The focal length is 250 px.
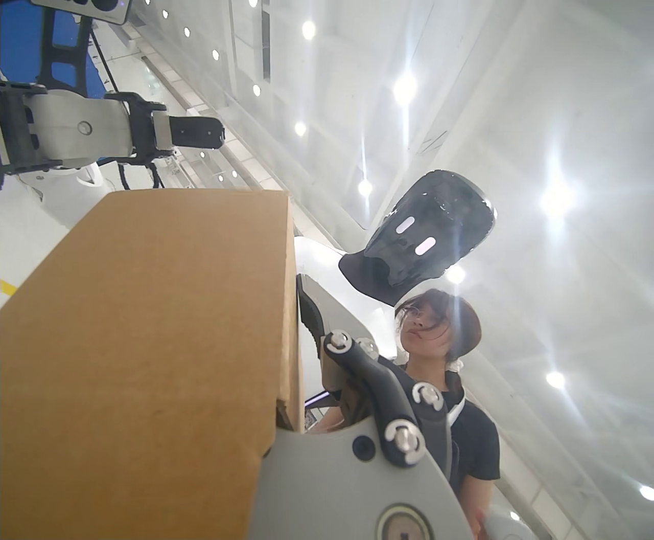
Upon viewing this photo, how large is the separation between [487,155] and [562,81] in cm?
121.3

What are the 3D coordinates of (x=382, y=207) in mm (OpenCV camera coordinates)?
(1499, -1419, 5187)

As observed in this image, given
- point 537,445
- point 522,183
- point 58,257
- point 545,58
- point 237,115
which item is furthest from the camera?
point 237,115

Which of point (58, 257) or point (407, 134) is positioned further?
point (407, 134)

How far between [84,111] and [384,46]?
5053 millimetres

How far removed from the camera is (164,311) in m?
0.062

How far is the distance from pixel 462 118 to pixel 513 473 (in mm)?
6957

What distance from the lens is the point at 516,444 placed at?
488.2 centimetres

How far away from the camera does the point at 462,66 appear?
3.370 m

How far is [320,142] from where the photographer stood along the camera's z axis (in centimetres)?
534.0

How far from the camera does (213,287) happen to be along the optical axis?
0.221 ft

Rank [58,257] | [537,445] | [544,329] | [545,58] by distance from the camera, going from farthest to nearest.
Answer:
[537,445], [544,329], [545,58], [58,257]

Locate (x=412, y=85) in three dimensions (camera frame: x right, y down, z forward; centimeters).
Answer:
(165.3, -314.3, 390.0)

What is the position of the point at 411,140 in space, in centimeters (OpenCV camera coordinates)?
(177.4, -240.2, 429.1)

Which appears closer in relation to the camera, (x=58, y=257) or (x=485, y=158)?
(x=58, y=257)

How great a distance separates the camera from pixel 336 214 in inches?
234.57

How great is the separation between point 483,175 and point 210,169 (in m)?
6.771

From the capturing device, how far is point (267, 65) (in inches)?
206.22

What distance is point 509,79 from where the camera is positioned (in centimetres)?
310.2

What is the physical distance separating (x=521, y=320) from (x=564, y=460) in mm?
3071

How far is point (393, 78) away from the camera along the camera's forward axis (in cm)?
390.9

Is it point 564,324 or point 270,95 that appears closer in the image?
point 564,324

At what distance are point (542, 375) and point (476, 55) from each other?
18.210 ft
